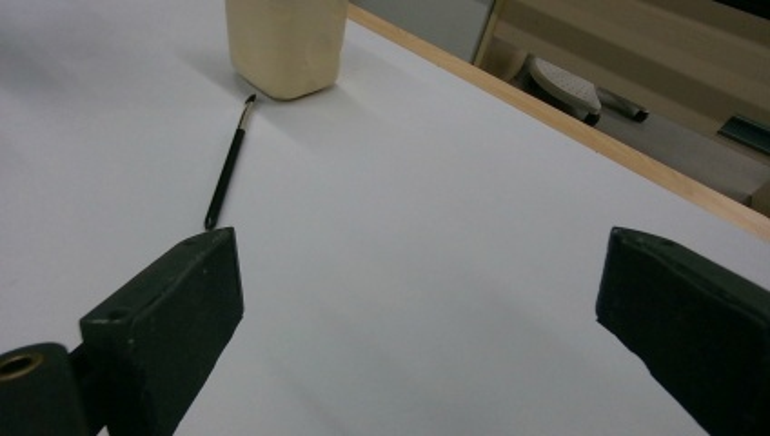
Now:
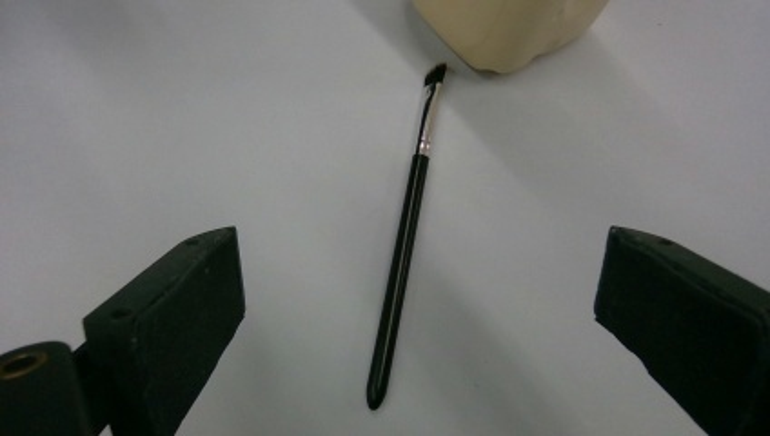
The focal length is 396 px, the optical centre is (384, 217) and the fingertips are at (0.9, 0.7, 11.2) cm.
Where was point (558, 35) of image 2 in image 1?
[312, 78]
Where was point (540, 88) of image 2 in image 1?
[312, 107]
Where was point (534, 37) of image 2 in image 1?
[298, 75]
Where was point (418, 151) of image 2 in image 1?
[238, 129]
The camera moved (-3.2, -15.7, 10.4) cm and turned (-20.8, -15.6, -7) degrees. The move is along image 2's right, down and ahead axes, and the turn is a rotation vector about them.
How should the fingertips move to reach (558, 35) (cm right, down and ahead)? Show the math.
Match in image 1: (312, 78)
Lens distortion: small
Corrected for the turn = (312, 78) rotated by (20.8, 15.6, 7) degrees = (449, -118)
Shift in y = -118 - 35 = -153 px
Pixels from centre = -118 - 217 = -335 px
Depth = (focal length * move down - pixels from centre * move ahead) / shift = (396 * (-15.7) - (-335) * 10.4) / (-153) = (-6217.2 - (-3484)) / (-153) = -2733.2 / (-153) = 17.9 cm
Right of the camera ~ 8.0 cm
Down from the camera ~ -8.3 cm
From the fingertips = (right, down, depth) - fingertips = (8.0, -8.3, 17.9) - (0.9, 0.7, 11.2) = (7.1, -9.0, 6.7) cm
Is that point where the fingertips would close? no
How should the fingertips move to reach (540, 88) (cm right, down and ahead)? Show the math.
Match in image 1: (312, 107)
Lens distortion: small
Corrected for the turn = (312, 107) rotated by (20.8, 15.6, 7) degrees = (445, -76)
Shift in y = -76 - 88 = -164 px
Pixels from centre = -76 - 217 = -293 px
Depth = (focal length * move down - pixels from centre * move ahead) / shift = (396 * (-15.7) - (-293) * 10.4) / (-164) = (-6217.2 - (-3047.2)) / (-164) = -3170 / (-164) = 19.3 cm
Right of the camera = (x - centre x) * depth / focal length = (540 - 384) * 19.3 / 396 = 7.6 cm
Down from the camera = (y - centre y) * depth / focal length = (88 - 217) * 19.3 / 396 = -6.3 cm
From the fingertips = (right, down, depth) - fingertips = (7.6, -6.3, 19.3) - (0.9, 0.7, 11.2) = (6.7, -7.0, 8.1) cm
Is that point where the fingertips would close? no
